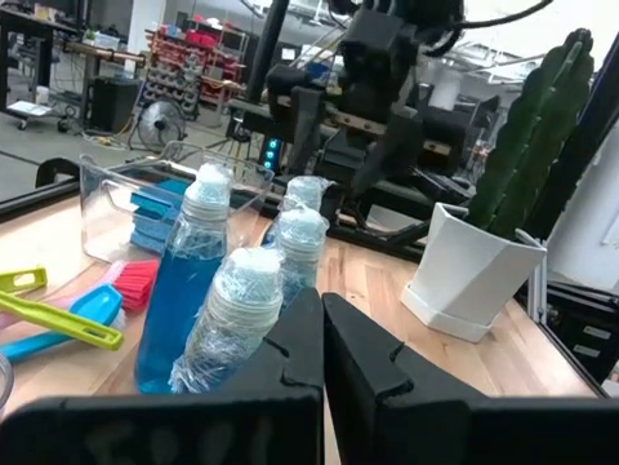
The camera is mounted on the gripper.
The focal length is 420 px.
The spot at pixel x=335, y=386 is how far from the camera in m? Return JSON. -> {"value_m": 0.085}
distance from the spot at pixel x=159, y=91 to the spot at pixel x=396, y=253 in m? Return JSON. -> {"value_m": 3.439}
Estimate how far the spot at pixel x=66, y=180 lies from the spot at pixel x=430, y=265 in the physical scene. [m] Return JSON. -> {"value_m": 0.537}
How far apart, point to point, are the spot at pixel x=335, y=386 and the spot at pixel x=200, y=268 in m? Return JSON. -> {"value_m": 0.218}
